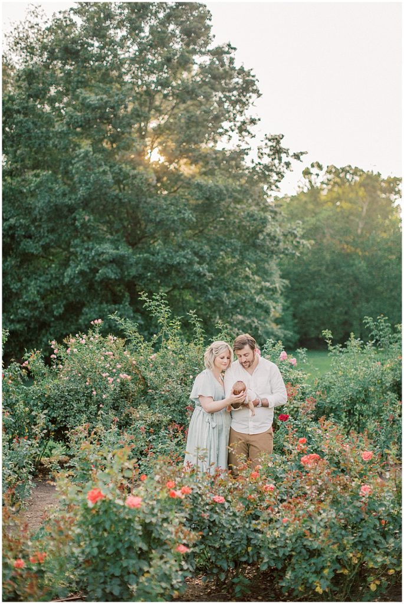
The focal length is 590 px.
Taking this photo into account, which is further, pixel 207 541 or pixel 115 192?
pixel 115 192

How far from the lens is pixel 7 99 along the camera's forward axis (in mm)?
15695

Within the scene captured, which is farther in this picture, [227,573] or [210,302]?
[210,302]

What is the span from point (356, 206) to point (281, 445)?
3081 centimetres

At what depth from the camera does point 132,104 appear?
51.8ft

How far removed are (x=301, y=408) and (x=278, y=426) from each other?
32 cm

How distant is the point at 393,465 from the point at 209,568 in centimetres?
130

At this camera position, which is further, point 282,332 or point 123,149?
point 282,332

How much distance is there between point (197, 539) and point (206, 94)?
14.3 metres

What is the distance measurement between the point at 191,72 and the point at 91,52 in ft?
9.56

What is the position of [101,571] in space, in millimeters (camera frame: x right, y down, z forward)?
(-469, 1263, 2764)

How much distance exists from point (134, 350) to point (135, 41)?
456 inches

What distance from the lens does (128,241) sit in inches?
652

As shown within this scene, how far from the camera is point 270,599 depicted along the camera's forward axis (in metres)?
3.54

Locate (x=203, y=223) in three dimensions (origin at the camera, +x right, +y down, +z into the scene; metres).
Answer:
(0.03, -2.21, 16.66)

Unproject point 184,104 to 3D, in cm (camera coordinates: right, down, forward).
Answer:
(-49, -545, 1630)

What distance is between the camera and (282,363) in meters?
6.64

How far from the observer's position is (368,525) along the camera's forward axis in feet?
10.7

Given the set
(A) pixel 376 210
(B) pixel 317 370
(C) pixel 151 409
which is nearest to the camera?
(C) pixel 151 409

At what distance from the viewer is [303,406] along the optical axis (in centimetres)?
584

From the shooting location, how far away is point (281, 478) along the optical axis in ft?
12.7

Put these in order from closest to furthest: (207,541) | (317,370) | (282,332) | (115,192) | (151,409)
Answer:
(207,541), (151,409), (317,370), (115,192), (282,332)

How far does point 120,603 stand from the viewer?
266cm
